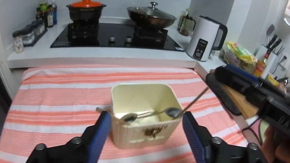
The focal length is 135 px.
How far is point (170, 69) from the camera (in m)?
0.66
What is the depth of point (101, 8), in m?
0.68
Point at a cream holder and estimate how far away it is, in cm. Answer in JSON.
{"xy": [145, 106], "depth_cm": 41.0}
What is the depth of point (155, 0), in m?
0.98
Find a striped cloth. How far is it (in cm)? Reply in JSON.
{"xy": [60, 91], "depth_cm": 41.4}
